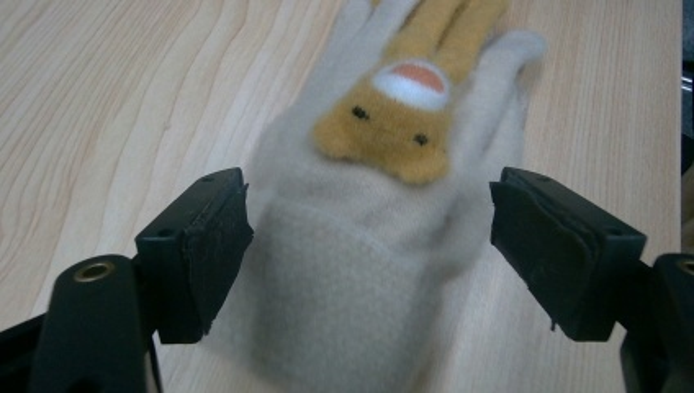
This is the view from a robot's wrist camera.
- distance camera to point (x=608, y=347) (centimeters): 13.8
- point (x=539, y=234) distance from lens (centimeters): 8.2
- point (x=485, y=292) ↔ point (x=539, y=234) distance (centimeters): 7.0
